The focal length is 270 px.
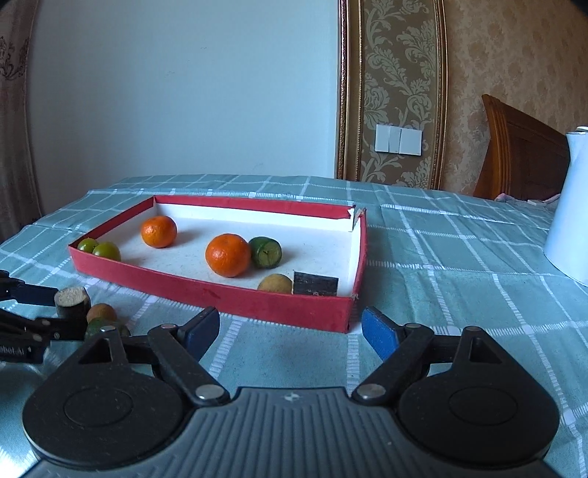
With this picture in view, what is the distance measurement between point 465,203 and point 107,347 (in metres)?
0.66

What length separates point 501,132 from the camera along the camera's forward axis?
2.549 ft

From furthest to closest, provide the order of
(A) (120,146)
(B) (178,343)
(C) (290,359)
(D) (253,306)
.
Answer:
(A) (120,146)
(D) (253,306)
(C) (290,359)
(B) (178,343)

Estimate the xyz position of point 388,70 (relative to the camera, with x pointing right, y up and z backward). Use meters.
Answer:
(0.311, 0.559, -0.713)

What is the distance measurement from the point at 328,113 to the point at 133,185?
64.1 centimetres

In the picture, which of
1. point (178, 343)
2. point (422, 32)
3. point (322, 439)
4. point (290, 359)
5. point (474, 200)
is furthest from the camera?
point (422, 32)

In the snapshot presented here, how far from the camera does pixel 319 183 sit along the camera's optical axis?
23.59 inches

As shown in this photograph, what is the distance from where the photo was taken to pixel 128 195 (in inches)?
21.17

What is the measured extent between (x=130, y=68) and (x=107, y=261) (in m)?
0.87

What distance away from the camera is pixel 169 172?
878 mm

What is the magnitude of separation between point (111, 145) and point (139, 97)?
20.2 cm

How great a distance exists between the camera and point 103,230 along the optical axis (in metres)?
0.30

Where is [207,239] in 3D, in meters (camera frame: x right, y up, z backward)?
(-0.106, 0.007, -0.336)

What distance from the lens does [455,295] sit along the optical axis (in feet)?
0.79

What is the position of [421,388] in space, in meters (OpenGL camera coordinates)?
(0.031, -0.034, -0.054)

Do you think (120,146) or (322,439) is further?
(120,146)

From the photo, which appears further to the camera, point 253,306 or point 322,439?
point 253,306

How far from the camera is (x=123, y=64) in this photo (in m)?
0.68

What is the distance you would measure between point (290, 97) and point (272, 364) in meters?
0.84

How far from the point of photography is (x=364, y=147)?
32.30 inches

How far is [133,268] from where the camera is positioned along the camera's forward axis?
219 millimetres

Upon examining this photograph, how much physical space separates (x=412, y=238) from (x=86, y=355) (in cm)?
38.1

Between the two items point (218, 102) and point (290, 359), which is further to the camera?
point (218, 102)
